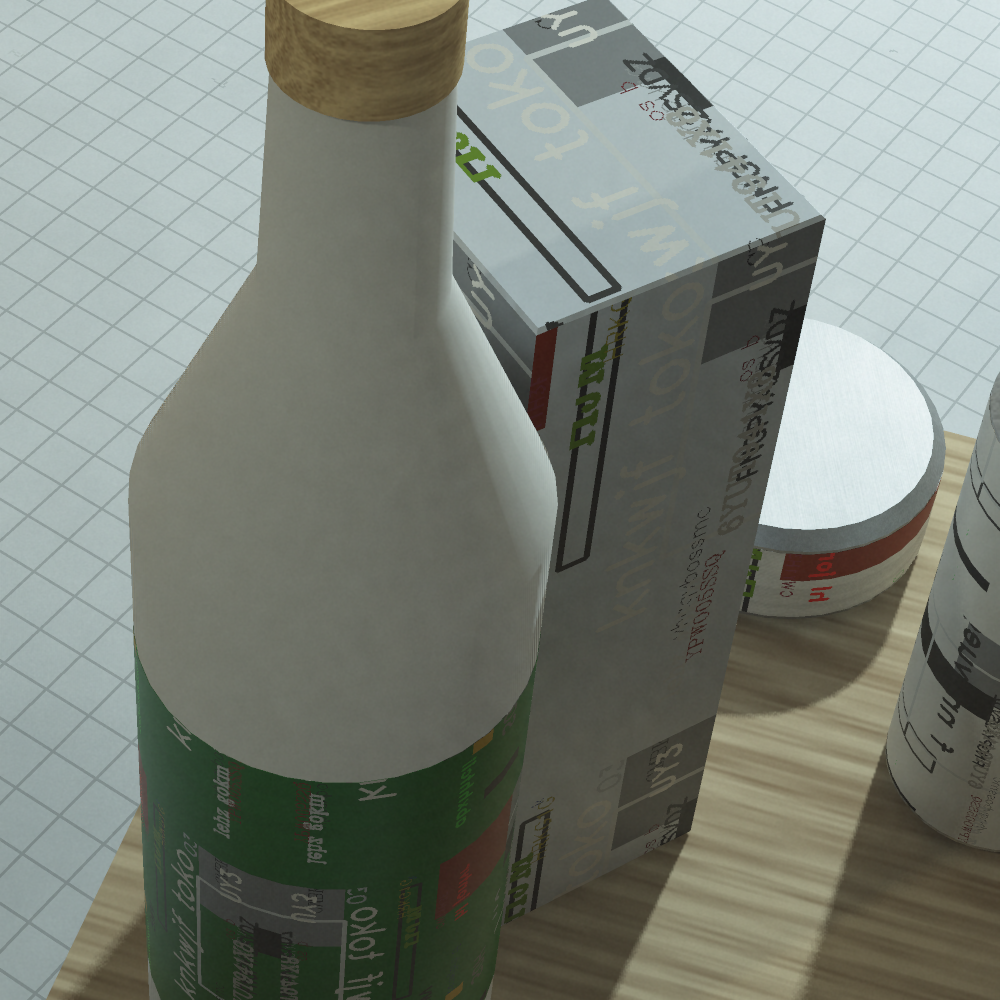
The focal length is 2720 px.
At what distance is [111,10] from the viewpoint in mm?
857

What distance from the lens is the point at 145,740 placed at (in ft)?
1.687

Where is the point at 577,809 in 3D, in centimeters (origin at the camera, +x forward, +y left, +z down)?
(62.3, -1.8, 7.1)

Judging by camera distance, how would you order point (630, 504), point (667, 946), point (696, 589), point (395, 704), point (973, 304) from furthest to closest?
point (973, 304) → point (667, 946) → point (696, 589) → point (630, 504) → point (395, 704)

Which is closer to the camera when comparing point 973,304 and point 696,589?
point 696,589

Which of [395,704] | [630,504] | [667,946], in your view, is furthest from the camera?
[667,946]

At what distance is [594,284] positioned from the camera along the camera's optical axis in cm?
49.5

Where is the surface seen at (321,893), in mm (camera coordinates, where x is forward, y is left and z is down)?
(510, 33, 74)

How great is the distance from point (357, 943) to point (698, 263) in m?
0.146

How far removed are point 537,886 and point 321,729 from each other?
0.178 meters

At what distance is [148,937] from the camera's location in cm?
57.4

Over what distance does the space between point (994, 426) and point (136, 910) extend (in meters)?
0.228

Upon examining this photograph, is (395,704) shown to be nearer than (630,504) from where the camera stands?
Yes

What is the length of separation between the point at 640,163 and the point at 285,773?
0.442ft

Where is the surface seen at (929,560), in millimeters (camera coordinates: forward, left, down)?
(729, -115, 16)

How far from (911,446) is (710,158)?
205 mm

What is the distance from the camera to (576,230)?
0.505m

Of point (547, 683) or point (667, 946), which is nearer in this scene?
point (547, 683)

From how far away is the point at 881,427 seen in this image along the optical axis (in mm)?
712

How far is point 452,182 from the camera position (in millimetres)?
423

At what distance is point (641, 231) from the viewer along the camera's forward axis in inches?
19.91

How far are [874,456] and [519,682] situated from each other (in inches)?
9.20

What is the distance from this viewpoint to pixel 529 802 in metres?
0.607
